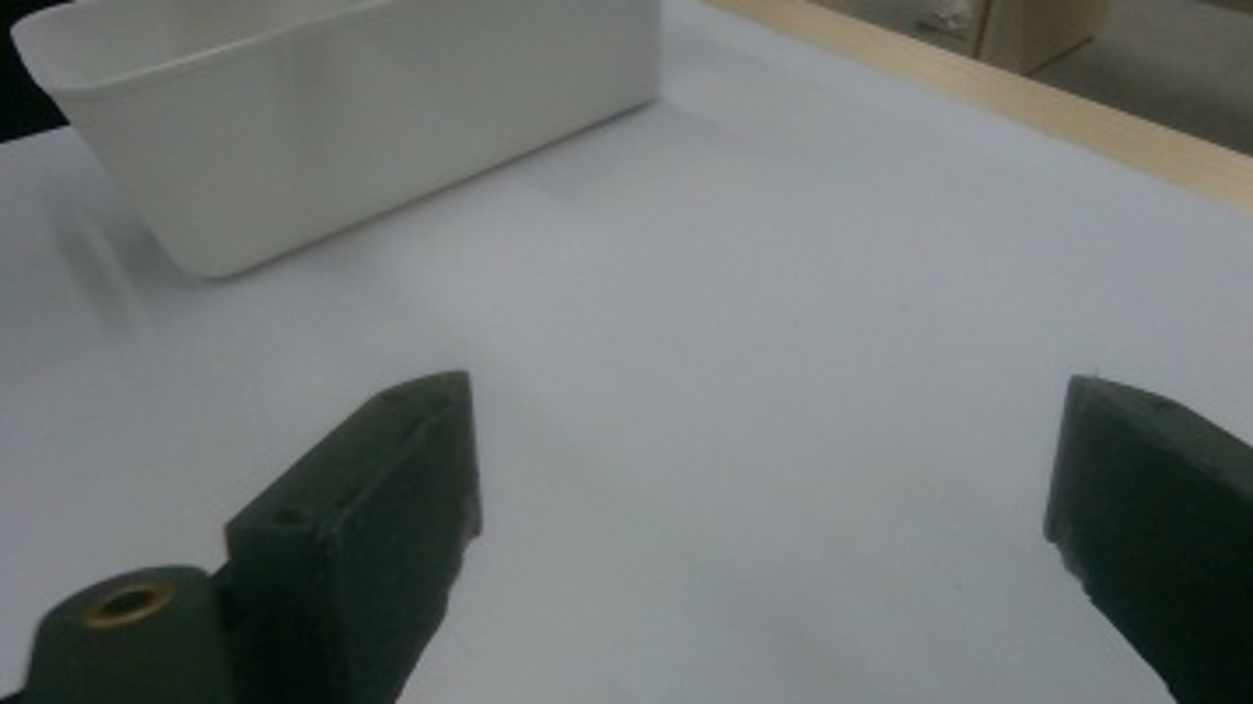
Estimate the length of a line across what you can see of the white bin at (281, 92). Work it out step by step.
Real size ≈ 26.0 cm
Opposite edges: (94, 151), (661, 22)
Size in pixels = sqrt((661 - 94)^2 + (151 - 22)^2) = 581 px
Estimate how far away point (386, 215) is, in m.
0.36
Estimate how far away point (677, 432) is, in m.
0.26
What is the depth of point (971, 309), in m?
0.30
